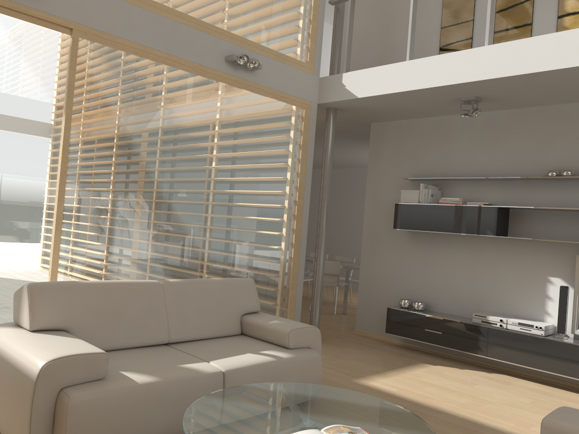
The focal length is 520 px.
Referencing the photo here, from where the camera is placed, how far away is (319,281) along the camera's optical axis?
235 inches

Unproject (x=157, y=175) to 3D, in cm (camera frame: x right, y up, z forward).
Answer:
(-113, 35, 449)

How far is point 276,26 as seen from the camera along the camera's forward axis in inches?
212

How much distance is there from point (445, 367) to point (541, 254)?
1.47m

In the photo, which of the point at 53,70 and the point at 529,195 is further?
the point at 529,195

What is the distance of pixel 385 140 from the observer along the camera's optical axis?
257 inches

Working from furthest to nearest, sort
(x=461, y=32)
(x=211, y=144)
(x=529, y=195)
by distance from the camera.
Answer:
(x=461, y=32) → (x=529, y=195) → (x=211, y=144)

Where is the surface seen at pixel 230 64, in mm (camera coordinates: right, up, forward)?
(-569, 1464, 4985)

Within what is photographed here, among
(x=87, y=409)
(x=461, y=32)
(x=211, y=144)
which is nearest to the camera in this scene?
(x=87, y=409)

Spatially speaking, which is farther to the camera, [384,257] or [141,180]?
[384,257]

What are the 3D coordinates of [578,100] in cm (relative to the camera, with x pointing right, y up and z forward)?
(274, 110, 494)

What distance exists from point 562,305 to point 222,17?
13.7 ft

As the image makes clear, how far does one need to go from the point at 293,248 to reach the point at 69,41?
2.99 metres

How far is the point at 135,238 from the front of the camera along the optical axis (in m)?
4.37

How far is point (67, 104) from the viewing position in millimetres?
3916

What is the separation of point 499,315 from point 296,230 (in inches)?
89.4

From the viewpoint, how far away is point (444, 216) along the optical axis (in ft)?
18.3

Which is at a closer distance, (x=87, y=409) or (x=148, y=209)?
(x=87, y=409)

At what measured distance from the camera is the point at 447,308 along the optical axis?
229 inches

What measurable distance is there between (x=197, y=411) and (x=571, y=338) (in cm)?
385

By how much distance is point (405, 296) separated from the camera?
243 inches

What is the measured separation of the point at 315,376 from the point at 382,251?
119 inches

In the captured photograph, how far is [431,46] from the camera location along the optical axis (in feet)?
20.2
